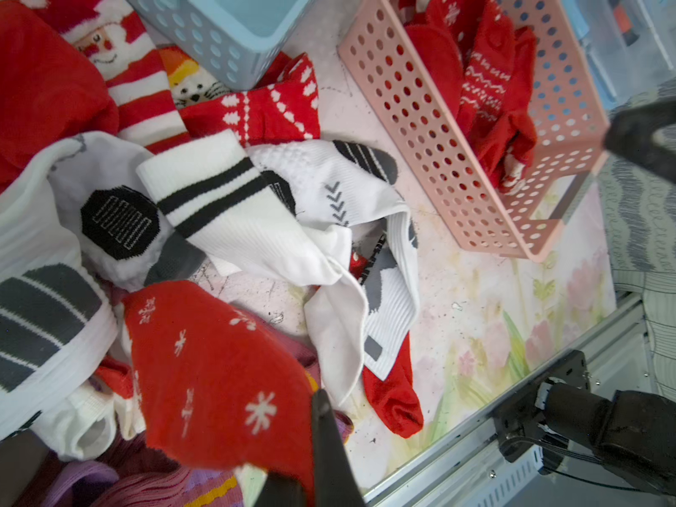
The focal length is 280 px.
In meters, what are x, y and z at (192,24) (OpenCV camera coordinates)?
(-0.101, -0.148, 0.184)

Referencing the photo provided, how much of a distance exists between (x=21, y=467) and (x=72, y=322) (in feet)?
0.443

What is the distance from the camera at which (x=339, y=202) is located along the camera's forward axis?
254 millimetres

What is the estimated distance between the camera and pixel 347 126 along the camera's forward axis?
30.0 cm

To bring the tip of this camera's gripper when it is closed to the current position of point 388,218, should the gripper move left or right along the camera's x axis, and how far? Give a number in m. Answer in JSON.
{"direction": "right", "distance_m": 0.055}

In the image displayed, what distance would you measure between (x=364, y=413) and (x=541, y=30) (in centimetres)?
44.7

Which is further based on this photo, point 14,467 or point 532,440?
point 532,440

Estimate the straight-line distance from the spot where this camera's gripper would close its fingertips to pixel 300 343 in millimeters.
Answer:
177

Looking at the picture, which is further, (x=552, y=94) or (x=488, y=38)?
(x=552, y=94)

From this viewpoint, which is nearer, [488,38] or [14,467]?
[14,467]

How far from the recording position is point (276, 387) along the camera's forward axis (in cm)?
8.8

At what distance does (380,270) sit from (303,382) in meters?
0.205

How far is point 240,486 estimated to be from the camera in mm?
253

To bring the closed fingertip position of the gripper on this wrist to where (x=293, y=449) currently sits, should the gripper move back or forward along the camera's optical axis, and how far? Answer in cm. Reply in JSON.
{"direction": "back", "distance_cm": 2.6}

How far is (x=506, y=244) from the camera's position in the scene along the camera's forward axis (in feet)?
1.030

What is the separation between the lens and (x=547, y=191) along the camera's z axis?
1.198ft

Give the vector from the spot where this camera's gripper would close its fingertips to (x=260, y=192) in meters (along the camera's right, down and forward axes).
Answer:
(-0.045, -0.088, 0.096)

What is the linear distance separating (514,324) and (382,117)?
0.322 m

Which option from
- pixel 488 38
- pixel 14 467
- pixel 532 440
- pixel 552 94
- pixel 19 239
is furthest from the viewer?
pixel 532 440

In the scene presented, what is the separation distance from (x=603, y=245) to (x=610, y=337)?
5.78 inches

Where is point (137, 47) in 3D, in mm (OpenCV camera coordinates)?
(-151, -145, 196)

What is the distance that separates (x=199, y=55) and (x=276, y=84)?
6.3cm

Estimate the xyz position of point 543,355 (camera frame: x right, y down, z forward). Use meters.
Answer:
(0.298, 0.139, 0.454)

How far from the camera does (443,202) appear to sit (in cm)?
33.5

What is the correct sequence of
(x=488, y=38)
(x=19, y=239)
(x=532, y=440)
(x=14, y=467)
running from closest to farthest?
(x=19, y=239) < (x=14, y=467) < (x=488, y=38) < (x=532, y=440)

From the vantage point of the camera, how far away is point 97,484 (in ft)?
0.560

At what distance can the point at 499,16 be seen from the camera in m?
0.284
